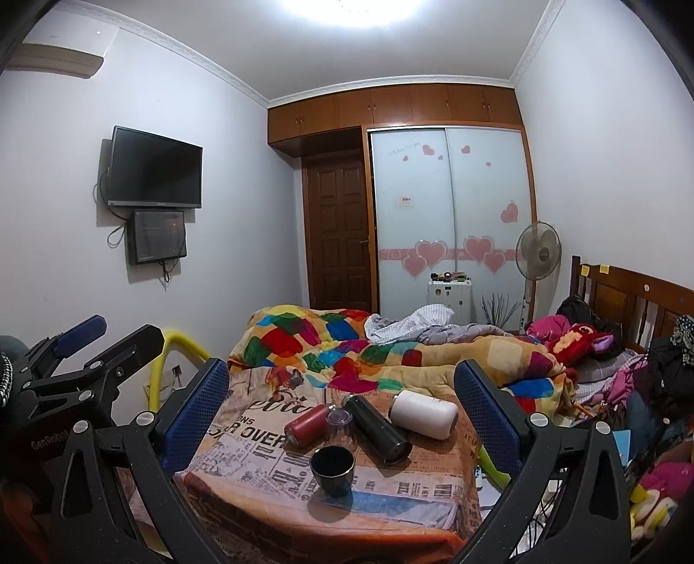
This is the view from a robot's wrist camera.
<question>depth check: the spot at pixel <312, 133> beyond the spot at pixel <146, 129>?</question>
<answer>Yes</answer>
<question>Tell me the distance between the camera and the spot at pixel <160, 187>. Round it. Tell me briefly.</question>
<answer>About 1.2m from the camera.</answer>
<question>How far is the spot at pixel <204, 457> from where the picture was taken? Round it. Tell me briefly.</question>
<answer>Roughly 0.5m from the viewpoint.</answer>
